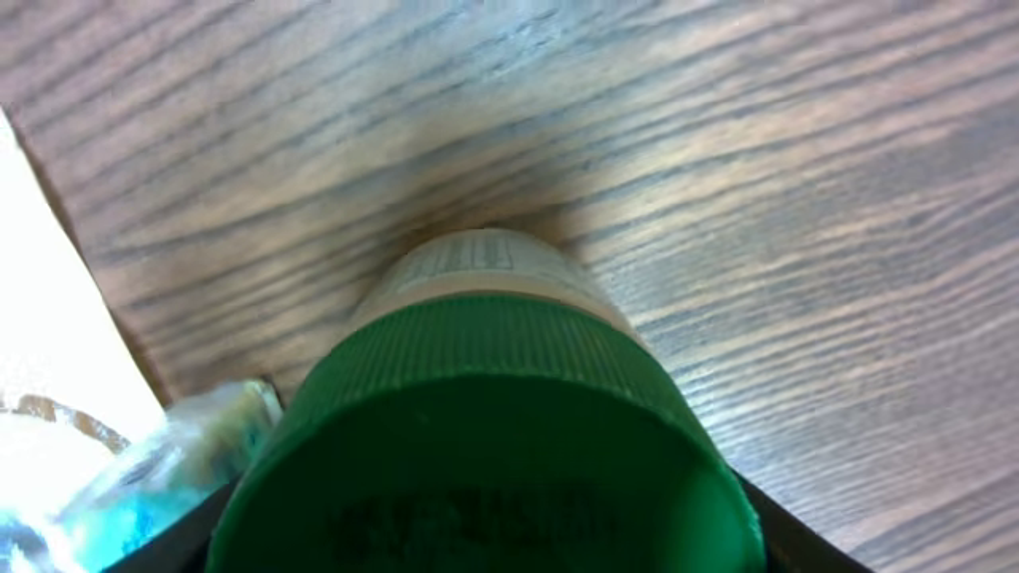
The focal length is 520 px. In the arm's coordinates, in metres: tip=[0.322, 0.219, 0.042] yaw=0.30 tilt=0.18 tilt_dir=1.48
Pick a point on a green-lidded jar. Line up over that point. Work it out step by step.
Green-lidded jar: at (430, 424)
Spot straight below the gripper: (493, 364)
Error right in the picture ≈ -0.010 m
Error up in the picture ≈ 0.030 m, after correcting for the viewing angle (in raw pixels, the point is below the landing spot)
Picture right, in the arm's axes = (cos(yaw), sin(yaw)) = (cos(0.30), sin(0.30)) = (0.955, 0.296)
Picture up, in the arm's axes = (-sin(yaw), cos(yaw)) = (-0.296, 0.955)
Move = error right · picture right + error up · picture up = -0.010 · (0.955, 0.296) + 0.030 · (-0.296, 0.955) = (-0.018, 0.026) m
Target = tip + move = (0.322, 0.219) + (-0.018, 0.026) = (0.304, 0.245) m
Length of the move = √((-0.018)² + 0.026²) = 0.032 m
Lined up before the move (within 0.02 m)? 0.032 ≥ 0.02, so no
